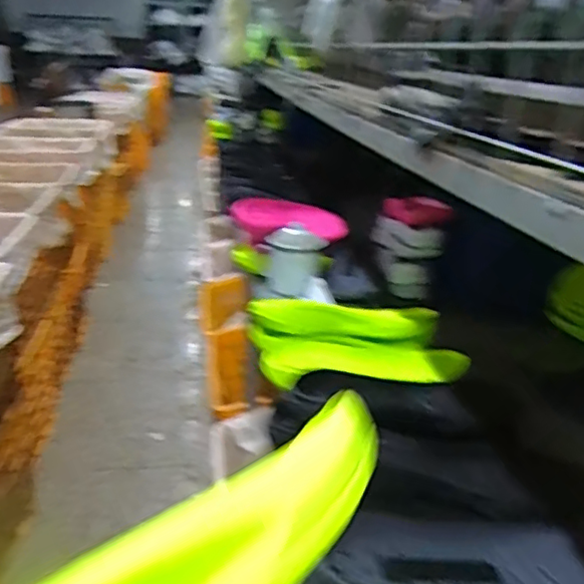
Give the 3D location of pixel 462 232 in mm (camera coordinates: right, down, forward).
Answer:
(310, -109, 1120)

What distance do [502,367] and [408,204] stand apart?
1.181 ft

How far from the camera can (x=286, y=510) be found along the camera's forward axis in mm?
189

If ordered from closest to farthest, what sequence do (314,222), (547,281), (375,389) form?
1. (375,389)
2. (547,281)
3. (314,222)

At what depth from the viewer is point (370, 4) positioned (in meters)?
0.818

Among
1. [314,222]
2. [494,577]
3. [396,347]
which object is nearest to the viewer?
[494,577]

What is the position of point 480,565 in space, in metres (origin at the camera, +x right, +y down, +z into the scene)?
(0.165, 0.239, 0.537)

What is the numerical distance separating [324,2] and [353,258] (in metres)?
0.551

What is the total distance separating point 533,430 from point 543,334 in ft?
0.943

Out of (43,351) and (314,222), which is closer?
(314,222)

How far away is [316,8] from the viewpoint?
2.985 ft

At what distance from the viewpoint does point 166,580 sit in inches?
6.58

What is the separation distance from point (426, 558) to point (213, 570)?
412mm

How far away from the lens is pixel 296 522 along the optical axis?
7.41 inches

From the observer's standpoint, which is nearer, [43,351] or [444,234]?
[444,234]

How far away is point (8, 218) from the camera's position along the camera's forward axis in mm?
2198

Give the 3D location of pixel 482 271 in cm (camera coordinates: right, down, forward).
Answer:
(33.9, -3.7, 109.5)

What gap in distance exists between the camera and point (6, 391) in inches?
70.00

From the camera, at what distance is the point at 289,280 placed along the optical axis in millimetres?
1195

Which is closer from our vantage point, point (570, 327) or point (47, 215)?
point (570, 327)

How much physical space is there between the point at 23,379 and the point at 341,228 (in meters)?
1.271

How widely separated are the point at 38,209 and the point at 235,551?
242.6cm

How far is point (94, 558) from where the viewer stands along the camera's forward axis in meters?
0.161
